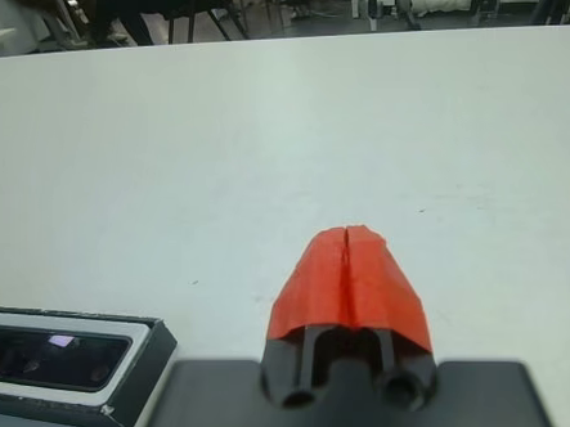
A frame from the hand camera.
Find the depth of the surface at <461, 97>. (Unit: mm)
376
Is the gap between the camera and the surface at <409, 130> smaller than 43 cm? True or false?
True
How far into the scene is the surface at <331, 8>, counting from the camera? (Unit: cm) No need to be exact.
378
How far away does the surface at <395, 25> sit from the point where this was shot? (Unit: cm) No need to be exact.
302
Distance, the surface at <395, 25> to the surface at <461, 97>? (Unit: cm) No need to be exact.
302
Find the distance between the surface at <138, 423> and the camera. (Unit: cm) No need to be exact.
17
